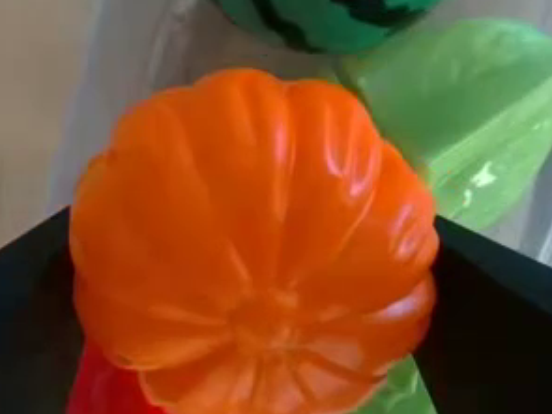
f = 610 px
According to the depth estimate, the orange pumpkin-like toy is 7.4 cm from the camera.
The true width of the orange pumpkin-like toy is 4.9 cm.
